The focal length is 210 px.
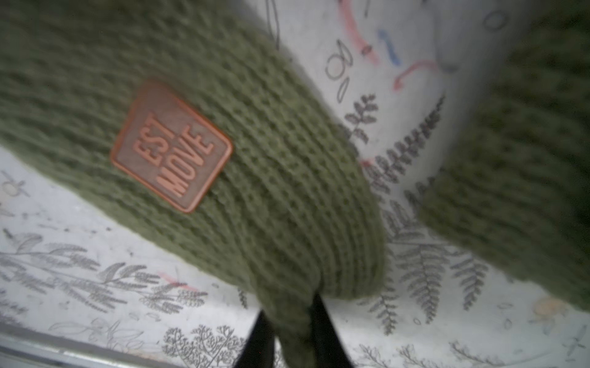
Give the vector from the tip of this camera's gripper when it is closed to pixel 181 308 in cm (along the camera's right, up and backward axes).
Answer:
(-5.5, -0.6, -0.6)

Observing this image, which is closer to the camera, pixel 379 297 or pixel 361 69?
pixel 361 69

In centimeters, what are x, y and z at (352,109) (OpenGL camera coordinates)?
(2.0, 2.3, -6.7)

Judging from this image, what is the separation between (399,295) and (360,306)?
0.018 m

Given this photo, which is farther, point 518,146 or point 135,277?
point 135,277

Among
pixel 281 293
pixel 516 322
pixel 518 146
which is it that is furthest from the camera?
pixel 516 322

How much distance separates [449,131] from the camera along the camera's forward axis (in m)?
0.069

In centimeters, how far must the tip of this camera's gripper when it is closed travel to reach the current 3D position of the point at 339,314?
2.4

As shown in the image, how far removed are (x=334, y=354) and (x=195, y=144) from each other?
2.78 inches

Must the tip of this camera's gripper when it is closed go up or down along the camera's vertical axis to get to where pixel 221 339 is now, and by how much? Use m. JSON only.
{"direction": "down", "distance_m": 0.026}

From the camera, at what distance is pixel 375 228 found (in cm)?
8.1

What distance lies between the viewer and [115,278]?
9.6 centimetres

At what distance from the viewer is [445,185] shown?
6.2 cm

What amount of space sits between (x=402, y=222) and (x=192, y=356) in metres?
0.129

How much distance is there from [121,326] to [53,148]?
0.092m

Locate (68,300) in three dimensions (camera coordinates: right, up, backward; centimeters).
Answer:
(-11.1, -5.4, -10.2)

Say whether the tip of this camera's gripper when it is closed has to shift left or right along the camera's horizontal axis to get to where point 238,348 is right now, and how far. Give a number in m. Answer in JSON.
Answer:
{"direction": "left", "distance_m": 0.029}

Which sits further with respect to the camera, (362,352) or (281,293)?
(362,352)

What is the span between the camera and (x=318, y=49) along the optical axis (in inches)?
2.42

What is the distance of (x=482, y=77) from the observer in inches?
2.47

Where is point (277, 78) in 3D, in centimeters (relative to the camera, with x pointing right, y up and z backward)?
(-0.4, 3.0, -6.3)

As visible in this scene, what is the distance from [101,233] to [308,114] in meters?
0.097

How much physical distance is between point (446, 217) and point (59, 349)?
199 millimetres

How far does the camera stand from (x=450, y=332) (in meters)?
0.102

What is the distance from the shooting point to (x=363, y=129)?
69mm

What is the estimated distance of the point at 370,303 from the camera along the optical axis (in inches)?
3.82

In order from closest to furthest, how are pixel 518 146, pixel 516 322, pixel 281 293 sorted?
pixel 518 146, pixel 281 293, pixel 516 322
